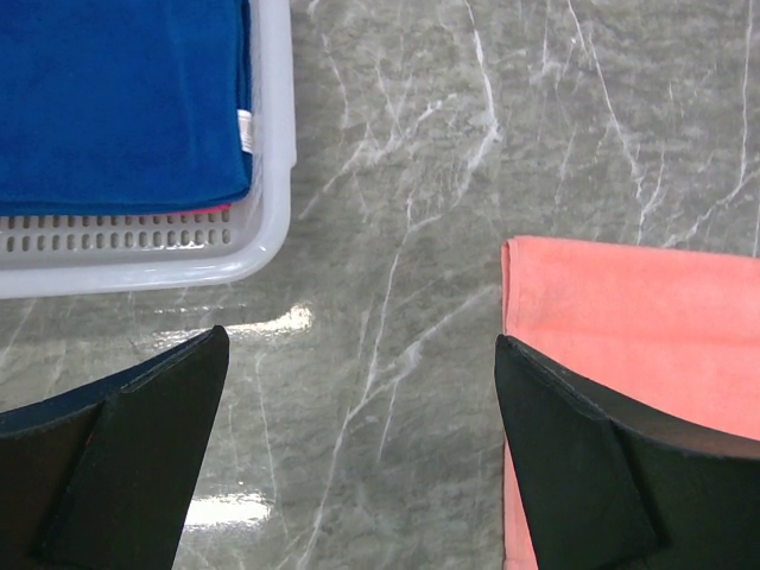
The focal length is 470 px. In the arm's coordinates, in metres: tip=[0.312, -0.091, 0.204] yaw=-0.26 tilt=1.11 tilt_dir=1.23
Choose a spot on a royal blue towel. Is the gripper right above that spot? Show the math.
Royal blue towel: pixel (122, 92)
Going straight down, the gripper lands at: (330, 369)
Offset right in the image ~ -0.139 m
Offset up in the image ~ 0.165 m
Image right, in the arm's axes = (cos(yaw), sin(yaw)) = (cos(-0.26), sin(-0.26)) = (0.966, -0.257)
Image up, in the arm's axes = (-sin(yaw), cos(yaw)) = (0.257, 0.966)
Move = offset right * image right + offset up * image up = -0.139 * (0.966, -0.257) + 0.165 * (0.257, 0.966) = (-0.092, 0.195) m
Goal = tip + move = (0.312, -0.091) + (-0.092, 0.195) = (0.220, 0.104) m
Distance to move = sqrt((-0.092)**2 + 0.195**2) = 0.216 m
Lined up (within 0.02 m)? 0.216 >= 0.02, so no
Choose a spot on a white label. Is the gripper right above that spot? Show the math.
White label: pixel (244, 115)
Going straight down, the gripper lands at: (330, 369)
Offset right in the image ~ -0.062 m
Offset up in the image ~ 0.148 m
Image right, in the arm's axes = (cos(yaw), sin(yaw)) = (cos(-0.26), sin(-0.26)) = (0.966, -0.257)
Image up, in the arm's axes = (-sin(yaw), cos(yaw)) = (0.257, 0.966)
Move = offset right * image right + offset up * image up = -0.062 * (0.966, -0.257) + 0.148 * (0.257, 0.966) = (-0.022, 0.159) m
Goal = tip + move = (0.312, -0.091) + (-0.022, 0.159) = (0.290, 0.068) m
Distance to move = sqrt((-0.022)**2 + 0.159**2) = 0.161 m
Lined up (within 0.02 m)? 0.161 >= 0.02, so no
